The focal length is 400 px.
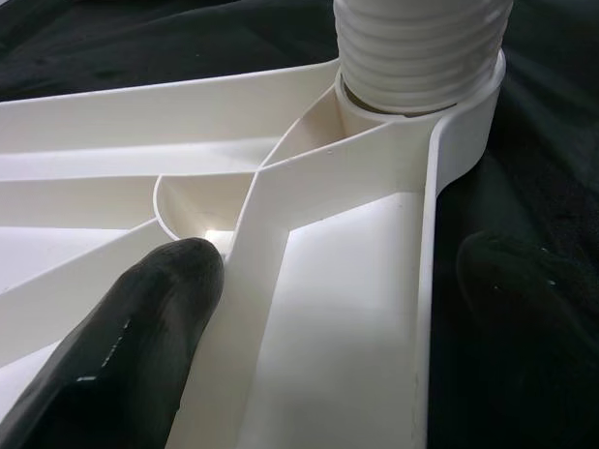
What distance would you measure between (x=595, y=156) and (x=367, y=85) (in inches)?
3.40

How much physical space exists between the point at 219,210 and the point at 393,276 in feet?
0.231

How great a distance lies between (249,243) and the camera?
5.02 inches

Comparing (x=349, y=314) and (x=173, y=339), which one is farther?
(x=349, y=314)

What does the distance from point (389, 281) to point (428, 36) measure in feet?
0.235

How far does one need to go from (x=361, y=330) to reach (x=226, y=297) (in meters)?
0.042

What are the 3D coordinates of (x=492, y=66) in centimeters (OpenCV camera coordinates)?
(5.6, -4.6, 11.4)

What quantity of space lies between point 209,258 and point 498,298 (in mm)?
65

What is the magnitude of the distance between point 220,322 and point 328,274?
0.142 ft

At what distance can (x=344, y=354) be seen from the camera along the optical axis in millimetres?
118

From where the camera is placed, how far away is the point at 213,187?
0.148 metres

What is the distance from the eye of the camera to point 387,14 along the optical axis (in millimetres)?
94

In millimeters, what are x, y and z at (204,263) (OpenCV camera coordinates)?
(-22, 9, 92)

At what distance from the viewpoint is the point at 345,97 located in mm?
134

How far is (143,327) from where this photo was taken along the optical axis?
0.063 meters

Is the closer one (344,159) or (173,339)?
(173,339)

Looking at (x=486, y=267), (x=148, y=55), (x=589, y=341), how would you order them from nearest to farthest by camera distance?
(x=589, y=341)
(x=486, y=267)
(x=148, y=55)

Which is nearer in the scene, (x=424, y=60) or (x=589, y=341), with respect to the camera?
(x=589, y=341)

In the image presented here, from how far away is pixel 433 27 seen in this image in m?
0.095

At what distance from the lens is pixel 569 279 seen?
0.066m

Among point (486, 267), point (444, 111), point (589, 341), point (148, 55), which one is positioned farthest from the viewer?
point (148, 55)

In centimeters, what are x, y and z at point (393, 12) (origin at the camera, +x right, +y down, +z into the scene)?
(2.2, -5.1, 9.3)

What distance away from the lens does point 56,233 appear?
20.6cm
